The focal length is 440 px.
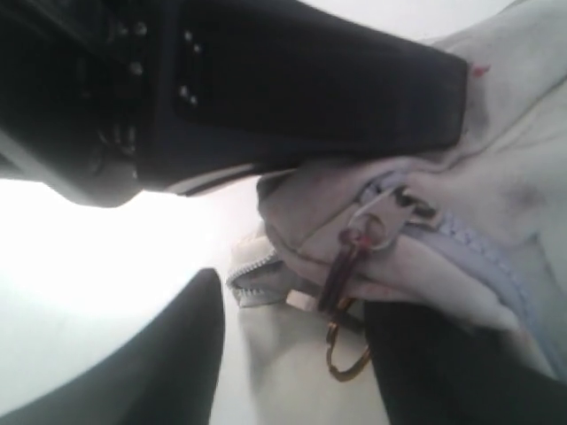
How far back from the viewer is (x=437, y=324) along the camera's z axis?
0.084 meters

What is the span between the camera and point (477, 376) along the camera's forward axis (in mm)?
67

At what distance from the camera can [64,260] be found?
371 millimetres

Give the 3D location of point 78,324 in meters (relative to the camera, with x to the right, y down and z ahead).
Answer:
(-0.149, 0.095, 0.321)

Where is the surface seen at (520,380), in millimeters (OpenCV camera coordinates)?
(35, 28, 65)

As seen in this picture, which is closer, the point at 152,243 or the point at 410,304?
the point at 410,304

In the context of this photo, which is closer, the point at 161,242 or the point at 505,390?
the point at 505,390

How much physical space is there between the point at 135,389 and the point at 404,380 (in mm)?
51

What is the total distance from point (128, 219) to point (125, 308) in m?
0.083

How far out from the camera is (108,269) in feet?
1.113

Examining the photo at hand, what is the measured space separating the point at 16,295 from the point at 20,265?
0.105 ft

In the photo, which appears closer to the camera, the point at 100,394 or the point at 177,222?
the point at 100,394

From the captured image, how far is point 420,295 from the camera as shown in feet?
0.318

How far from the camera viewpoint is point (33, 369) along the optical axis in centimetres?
31.7

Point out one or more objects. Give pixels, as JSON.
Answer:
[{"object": "small metal zipper pull ring", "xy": [377, 219]}]

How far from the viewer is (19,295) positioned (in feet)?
1.225

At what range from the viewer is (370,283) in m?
0.102
